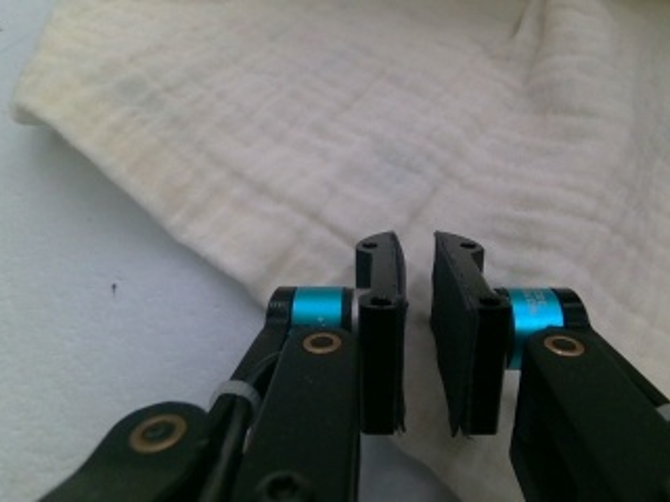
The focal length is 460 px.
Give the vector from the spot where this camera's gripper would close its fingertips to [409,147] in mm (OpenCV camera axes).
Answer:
(2, -36, 10)

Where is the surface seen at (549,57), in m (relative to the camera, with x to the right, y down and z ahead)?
(0.066, -0.060, 0.134)

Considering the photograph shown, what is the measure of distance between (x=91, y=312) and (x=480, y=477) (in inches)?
3.89

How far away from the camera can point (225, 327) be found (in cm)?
11.4

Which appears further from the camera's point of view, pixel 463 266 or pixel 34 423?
pixel 34 423

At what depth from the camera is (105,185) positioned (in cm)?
13.5

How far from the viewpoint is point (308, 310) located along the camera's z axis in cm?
7.7

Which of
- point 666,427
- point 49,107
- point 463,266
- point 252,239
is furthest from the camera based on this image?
point 49,107

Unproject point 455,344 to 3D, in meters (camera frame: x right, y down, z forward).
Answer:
(0.021, 0.016, 0.079)

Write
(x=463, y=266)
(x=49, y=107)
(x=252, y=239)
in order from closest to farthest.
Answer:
(x=463, y=266) → (x=252, y=239) → (x=49, y=107)

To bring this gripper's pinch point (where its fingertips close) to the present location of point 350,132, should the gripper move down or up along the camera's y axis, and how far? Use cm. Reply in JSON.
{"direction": "up", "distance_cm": 4.0}

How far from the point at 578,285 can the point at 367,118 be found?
0.075 metres

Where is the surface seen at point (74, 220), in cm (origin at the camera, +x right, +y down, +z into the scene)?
(-7.2, -0.8, 13.1)

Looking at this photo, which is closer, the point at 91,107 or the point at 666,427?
the point at 666,427

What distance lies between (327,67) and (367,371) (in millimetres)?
111

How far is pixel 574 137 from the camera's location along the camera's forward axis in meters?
0.115

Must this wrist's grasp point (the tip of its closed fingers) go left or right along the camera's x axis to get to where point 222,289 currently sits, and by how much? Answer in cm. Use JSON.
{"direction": "left", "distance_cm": 4.6}

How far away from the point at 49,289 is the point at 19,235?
2.1 centimetres

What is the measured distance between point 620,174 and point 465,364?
7.2cm

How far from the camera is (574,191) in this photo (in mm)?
103

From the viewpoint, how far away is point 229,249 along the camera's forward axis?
0.106 meters

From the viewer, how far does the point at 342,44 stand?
15.5 centimetres

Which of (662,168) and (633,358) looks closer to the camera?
(633,358)

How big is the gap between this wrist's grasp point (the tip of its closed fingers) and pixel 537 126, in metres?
0.057

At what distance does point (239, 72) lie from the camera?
0.144 m

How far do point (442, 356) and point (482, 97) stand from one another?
0.280 ft

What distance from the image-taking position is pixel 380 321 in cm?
7.1
